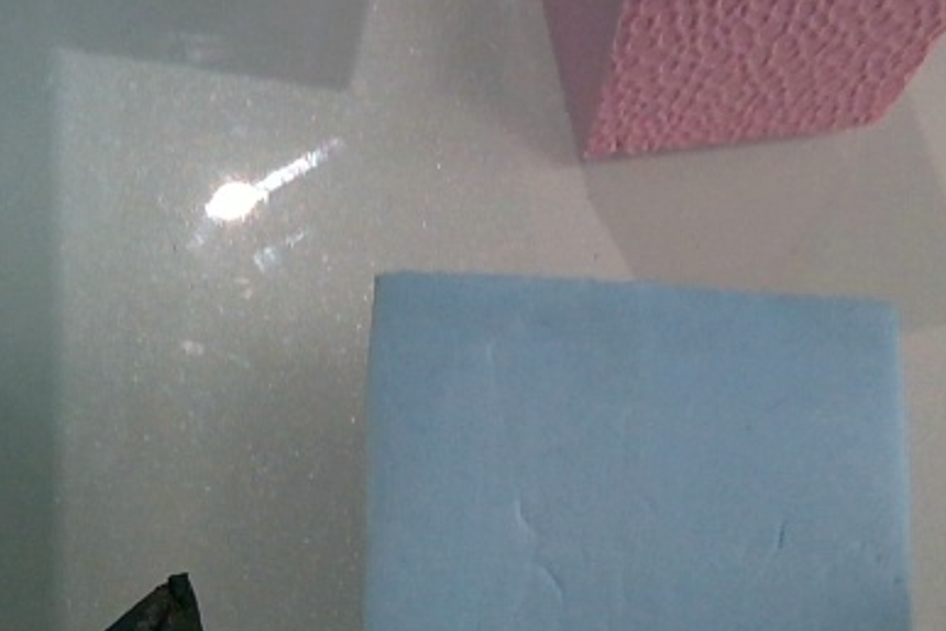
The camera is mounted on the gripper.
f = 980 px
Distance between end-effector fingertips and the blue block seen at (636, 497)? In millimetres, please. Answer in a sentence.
The distance separating the blue block seen at (636, 497) from the fingertips is 11 millimetres.
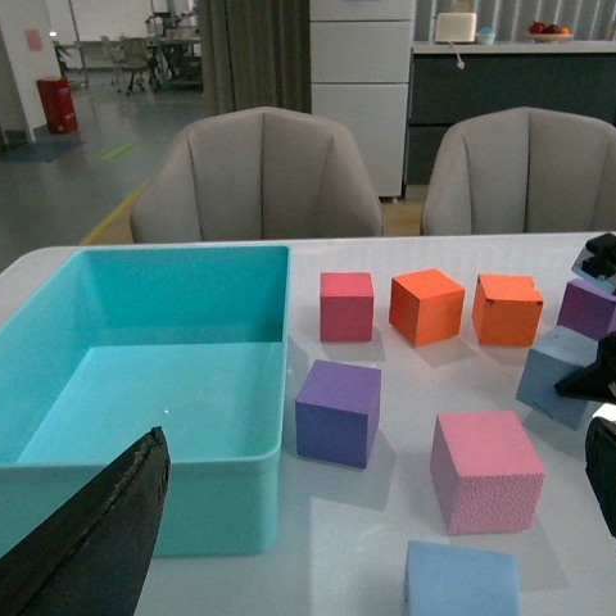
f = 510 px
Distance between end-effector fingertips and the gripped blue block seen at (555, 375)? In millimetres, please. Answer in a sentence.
The distance separating the gripped blue block seen at (555, 375) from the fingertips is 386 millimetres.
